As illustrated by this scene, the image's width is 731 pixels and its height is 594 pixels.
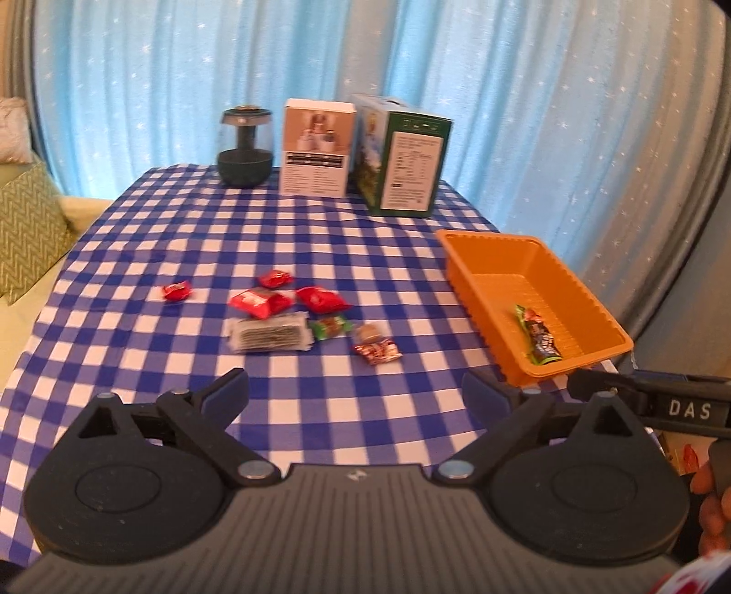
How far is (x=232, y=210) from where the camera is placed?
0.58 meters

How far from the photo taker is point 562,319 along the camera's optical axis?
0.46 metres

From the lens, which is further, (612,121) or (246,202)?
(612,121)

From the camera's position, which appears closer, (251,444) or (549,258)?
(251,444)

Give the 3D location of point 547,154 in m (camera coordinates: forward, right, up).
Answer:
(0.820, 0.552, 0.389)

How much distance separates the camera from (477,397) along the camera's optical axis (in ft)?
0.39

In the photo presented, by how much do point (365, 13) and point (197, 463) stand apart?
0.86 meters

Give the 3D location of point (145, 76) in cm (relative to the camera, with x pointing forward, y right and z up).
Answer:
(74.5, -64.8, 65.5)

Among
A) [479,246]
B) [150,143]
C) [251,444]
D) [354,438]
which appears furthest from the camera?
[150,143]

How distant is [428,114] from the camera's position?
531 mm

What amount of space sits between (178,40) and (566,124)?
1.14m

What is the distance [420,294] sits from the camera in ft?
1.54

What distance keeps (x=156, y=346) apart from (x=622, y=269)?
138.9 cm

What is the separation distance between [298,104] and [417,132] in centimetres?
23.0

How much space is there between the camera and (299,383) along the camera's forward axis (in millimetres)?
330

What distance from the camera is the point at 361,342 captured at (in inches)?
14.69

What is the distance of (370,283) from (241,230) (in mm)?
230

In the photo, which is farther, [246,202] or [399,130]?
[246,202]

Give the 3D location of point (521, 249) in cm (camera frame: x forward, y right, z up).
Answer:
(52.9, 28.1, 6.8)

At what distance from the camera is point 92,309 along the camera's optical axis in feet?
1.12

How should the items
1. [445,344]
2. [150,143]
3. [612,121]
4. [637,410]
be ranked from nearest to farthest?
[637,410] < [445,344] < [612,121] < [150,143]

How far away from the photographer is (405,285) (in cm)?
48.1

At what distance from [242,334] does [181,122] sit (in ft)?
2.88
